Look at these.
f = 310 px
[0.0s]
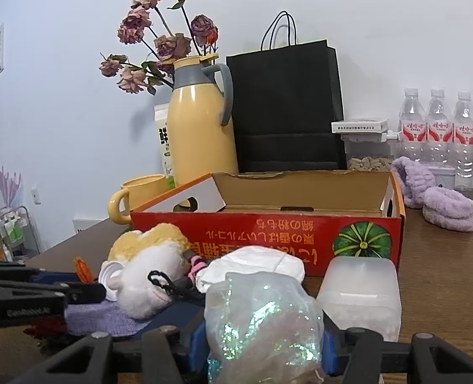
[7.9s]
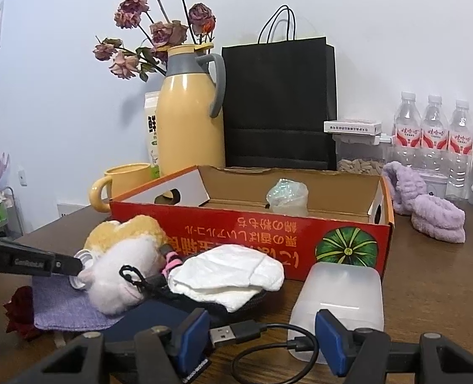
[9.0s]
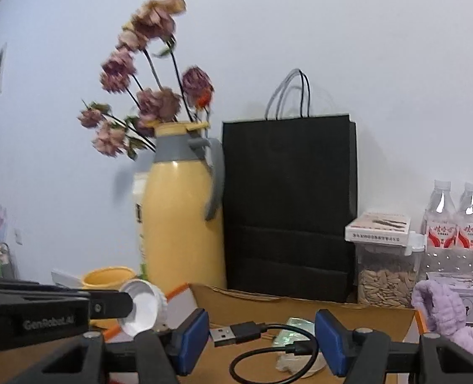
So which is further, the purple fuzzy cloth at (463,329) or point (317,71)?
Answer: Point (317,71).
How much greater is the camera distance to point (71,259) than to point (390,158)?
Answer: Approximately 55.3 centimeters.
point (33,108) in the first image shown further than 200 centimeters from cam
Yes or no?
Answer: No.
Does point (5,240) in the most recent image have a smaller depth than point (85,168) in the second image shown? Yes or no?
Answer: No.
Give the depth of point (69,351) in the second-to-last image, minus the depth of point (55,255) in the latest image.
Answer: -109.6 centimeters.
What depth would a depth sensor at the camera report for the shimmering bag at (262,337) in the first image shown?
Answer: Approximately 10.1 centimeters.
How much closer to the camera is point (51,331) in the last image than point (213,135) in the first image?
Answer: 50.0 centimeters.
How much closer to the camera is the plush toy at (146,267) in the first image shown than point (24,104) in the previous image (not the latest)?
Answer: 102.6 centimeters.
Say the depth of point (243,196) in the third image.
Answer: Approximately 59.3 centimeters.
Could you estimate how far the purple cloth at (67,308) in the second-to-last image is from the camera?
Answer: Approximately 22.9 centimeters.
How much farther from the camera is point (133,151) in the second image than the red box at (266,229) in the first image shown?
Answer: 70.0 centimeters.
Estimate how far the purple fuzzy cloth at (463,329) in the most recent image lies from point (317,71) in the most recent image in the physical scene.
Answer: Approximately 53.4 centimeters.
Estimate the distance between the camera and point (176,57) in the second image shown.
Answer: Approximately 58.0 centimeters.
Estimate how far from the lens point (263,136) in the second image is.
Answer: Approximately 67.9 centimeters.
